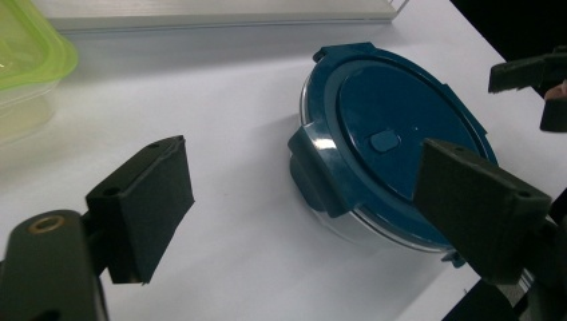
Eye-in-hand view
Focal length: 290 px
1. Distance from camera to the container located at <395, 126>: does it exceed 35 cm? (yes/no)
No
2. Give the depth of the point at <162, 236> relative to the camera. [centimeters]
8.5 cm
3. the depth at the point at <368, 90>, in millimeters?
185 mm
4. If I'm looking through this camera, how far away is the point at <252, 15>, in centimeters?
27.3 cm
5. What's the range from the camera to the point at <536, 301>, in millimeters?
62 mm
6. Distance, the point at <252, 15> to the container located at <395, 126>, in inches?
7.1 in
